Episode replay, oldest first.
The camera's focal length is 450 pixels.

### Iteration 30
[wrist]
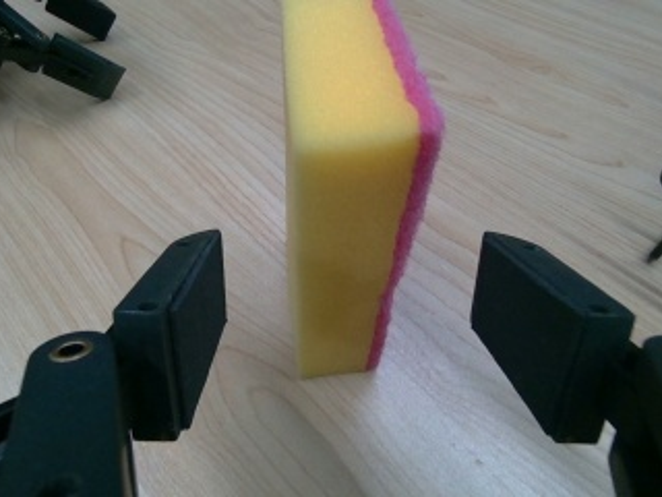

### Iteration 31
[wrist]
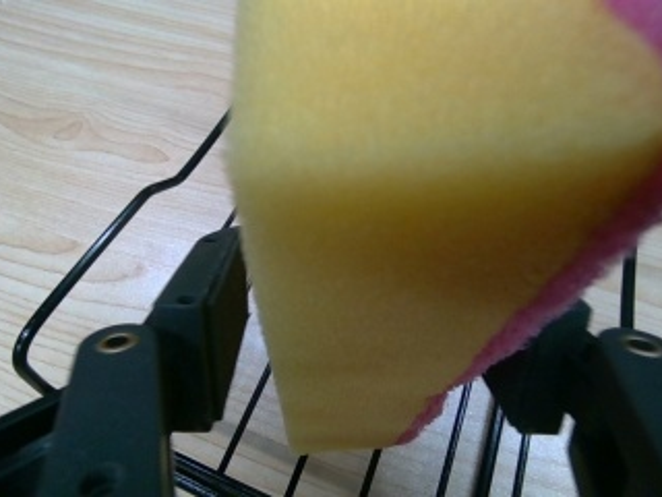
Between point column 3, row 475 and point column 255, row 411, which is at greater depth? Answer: point column 255, row 411
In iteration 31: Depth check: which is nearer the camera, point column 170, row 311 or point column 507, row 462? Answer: point column 170, row 311
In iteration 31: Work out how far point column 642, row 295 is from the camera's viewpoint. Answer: approx. 7.1 inches
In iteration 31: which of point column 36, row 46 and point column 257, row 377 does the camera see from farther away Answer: point column 36, row 46
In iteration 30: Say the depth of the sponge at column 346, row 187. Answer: approx. 3.7 inches
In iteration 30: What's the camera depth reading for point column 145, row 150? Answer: approx. 9.7 inches
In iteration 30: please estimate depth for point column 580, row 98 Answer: approx. 11.3 inches
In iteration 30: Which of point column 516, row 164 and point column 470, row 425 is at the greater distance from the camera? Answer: point column 516, row 164
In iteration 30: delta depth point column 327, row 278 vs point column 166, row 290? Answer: approx. 1.7 inches
